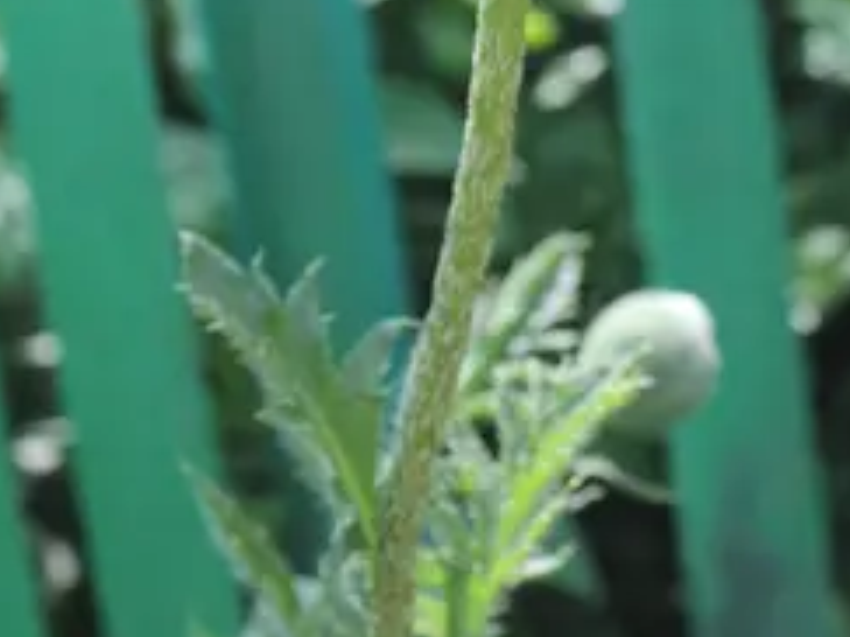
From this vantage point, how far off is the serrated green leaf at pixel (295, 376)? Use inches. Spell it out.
Twenty-three inches.
